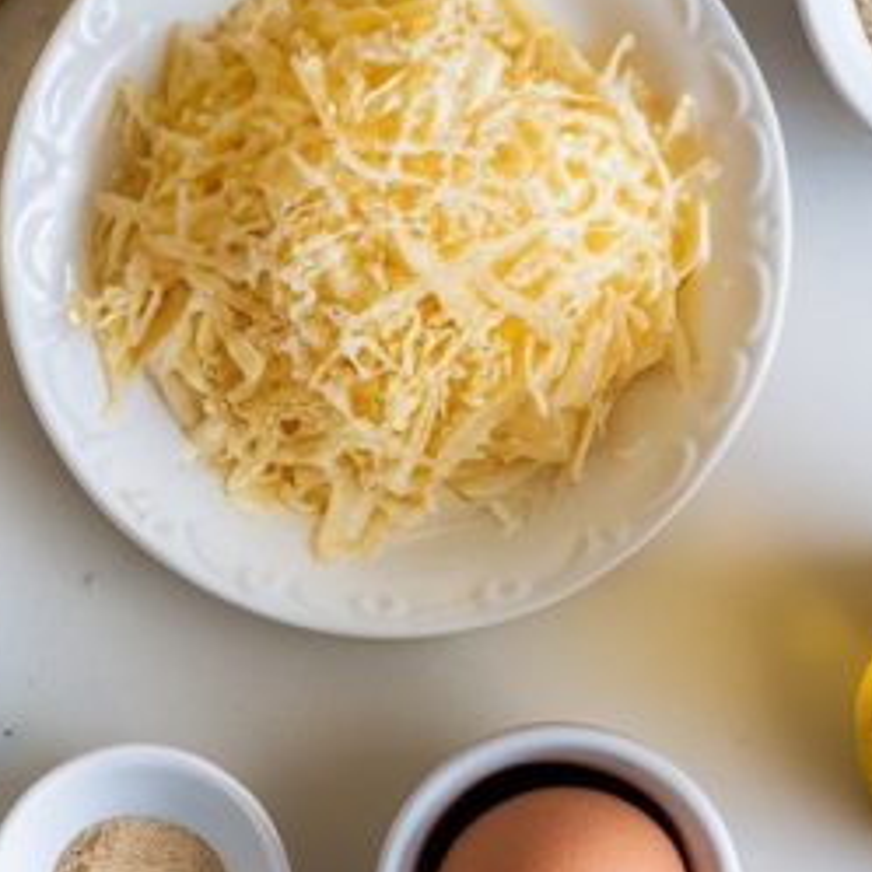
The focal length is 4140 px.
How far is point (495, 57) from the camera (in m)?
0.855
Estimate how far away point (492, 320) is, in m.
0.846
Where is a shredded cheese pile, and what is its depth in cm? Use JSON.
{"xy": [393, 243], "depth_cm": 83.8}
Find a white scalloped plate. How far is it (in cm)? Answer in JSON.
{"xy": [597, 8], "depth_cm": 88.7}
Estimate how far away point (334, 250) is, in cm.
83.9
